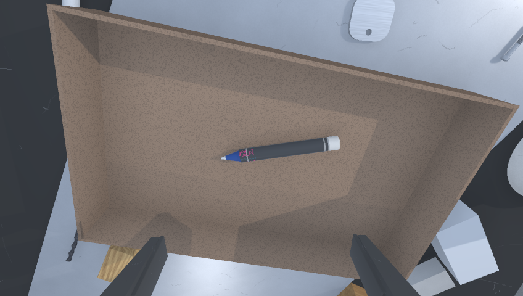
The TCP reaches the drill bit after a tool-frame translation of 181 mm to the left, 79 mm down and 83 mm forward.
My fingers reach the bolt once I move 174 mm to the right, 100 mm up and 73 mm forward.
In the wrist view, the vertical jog that puts the tool tip in line with the block @ (464, 245) is 52 mm down.
In the left-right direction, the block @ (464, 245) is displaced from the claw by 172 mm to the right.
For the arm to point straight at the tray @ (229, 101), its up/down shift in the gripper's own frame is 65 mm up.
In the gripper's camera frame, the direction toward the pen @ (285, 149) is up.
